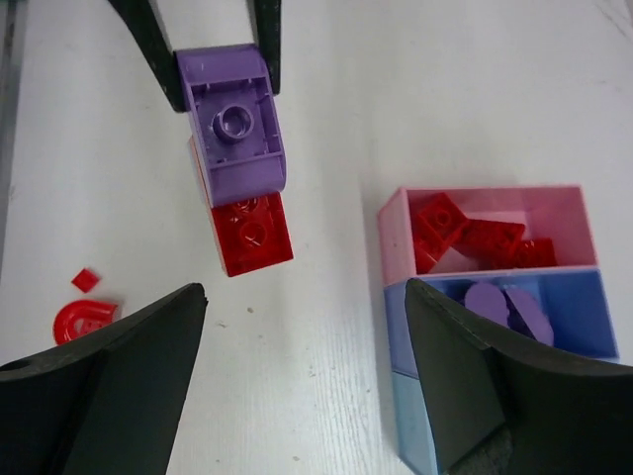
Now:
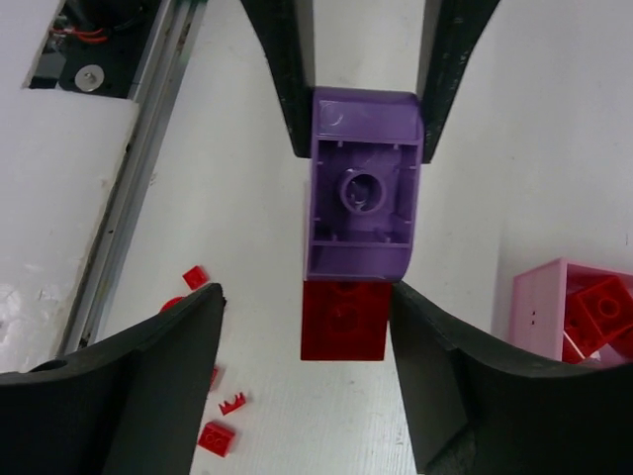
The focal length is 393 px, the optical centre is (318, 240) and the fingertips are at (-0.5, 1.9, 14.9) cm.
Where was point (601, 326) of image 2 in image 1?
[441, 233]
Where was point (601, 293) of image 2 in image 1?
[436, 208]
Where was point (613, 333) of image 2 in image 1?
[449, 237]
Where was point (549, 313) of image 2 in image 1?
[402, 233]
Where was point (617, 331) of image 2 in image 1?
[451, 234]
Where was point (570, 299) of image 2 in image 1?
[415, 219]
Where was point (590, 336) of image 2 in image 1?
[436, 244]
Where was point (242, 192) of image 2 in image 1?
[115, 187]
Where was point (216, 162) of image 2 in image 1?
[79, 164]
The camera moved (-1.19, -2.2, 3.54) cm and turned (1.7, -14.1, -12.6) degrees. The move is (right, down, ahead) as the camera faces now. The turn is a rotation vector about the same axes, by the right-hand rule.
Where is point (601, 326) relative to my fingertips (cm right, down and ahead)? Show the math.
Match in image 1: (441, 233)
Lens distortion: too large to triangulate
Depth by eye ~ 25.6 cm
Right of the camera ~ 18.8 cm
Down from the camera ~ 5.7 cm
From the fingertips = (right, down, depth) - fingertips = (18.8, 5.7, 25.6) - (-0.5, 1.9, 14.9) = (19.3, 3.8, 10.7) cm
Between the fingers? no
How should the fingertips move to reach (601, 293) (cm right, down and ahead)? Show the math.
Match in image 1: (436, 208)
Lens distortion: too large to triangulate
Depth by eye ~ 25.8 cm
Right of the camera ~ 18.9 cm
Down from the camera ~ 3.5 cm
From the fingertips = (right, down, depth) - fingertips = (18.9, 3.5, 25.8) - (-0.5, 1.9, 14.9) = (19.4, 1.6, 10.9) cm
Between the fingers? no
